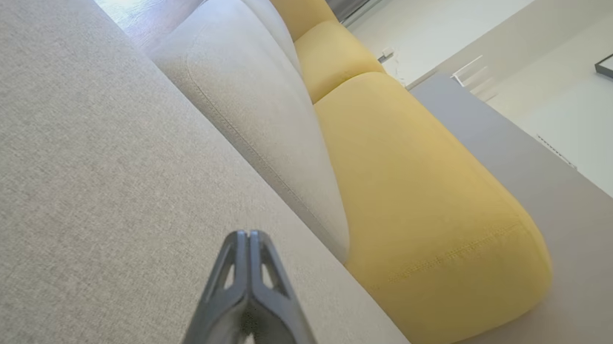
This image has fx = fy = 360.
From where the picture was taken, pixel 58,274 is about 15 cm away.
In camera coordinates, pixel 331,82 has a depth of 182 cm.
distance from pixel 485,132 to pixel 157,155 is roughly 139 cm
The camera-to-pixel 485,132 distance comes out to 143 cm.
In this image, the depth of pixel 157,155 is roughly 27 cm.
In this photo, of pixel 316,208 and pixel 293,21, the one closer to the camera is pixel 316,208.
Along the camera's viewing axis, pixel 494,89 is 204 cm out.
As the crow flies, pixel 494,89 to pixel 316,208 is 166 cm.
